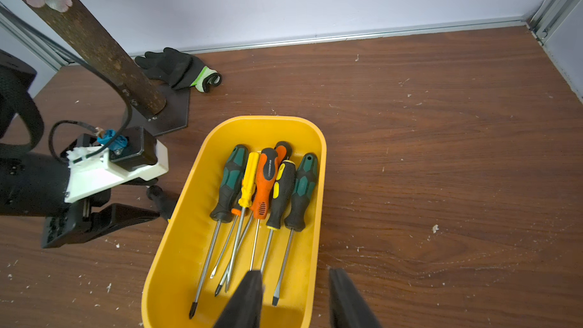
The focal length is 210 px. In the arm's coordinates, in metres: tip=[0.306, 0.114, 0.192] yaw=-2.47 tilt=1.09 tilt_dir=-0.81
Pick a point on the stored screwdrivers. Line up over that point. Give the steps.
Stored screwdrivers: at (266, 180)
Where the gripper would land: (309, 302)
Gap right in the image ≈ -0.049 m
Gap up in the image ≈ 0.127 m
Image right, in the arm's axes = (cos(yaw), sin(yaw)) = (cos(-2.47), sin(-2.47)) = (-0.783, -0.622)
Image up, in the arm's axes = (-sin(yaw), cos(yaw)) = (0.622, -0.783)
Move = gap right · image right + gap up · image up = -0.049 · (-0.783, -0.622) + 0.127 · (0.622, -0.783) = (0.117, -0.069) m
New position = tip + move = (0.306, 0.114) + (0.117, -0.069) = (0.423, 0.045) m
Distance to move = √(0.117² + (-0.069)²) = 0.136 m
Lined up to begin with (within 0.02 m)? 0.136 ≥ 0.02, so no
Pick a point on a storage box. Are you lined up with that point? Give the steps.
Storage box: at (181, 233)
Where the gripper would land: (309, 302)
Gap right in the image ≈ -0.149 m
Gap up in the image ≈ 0.067 m
Image right, in the arm's axes = (cos(yaw), sin(yaw)) = (cos(-2.47), sin(-2.47)) = (-0.783, -0.622)
Image up, in the arm's axes = (-sin(yaw), cos(yaw)) = (0.622, -0.783)
Move = gap right · image right + gap up · image up = -0.149 · (-0.783, -0.622) + 0.067 · (0.622, -0.783) = (0.158, 0.040) m
New position = tip + move = (0.306, 0.114) + (0.158, 0.040) = (0.464, 0.154) m
Distance to move = √(0.158² + 0.040²) = 0.163 m
Lined up (within 0.02 m)? 0.163 ≥ 0.02, so no
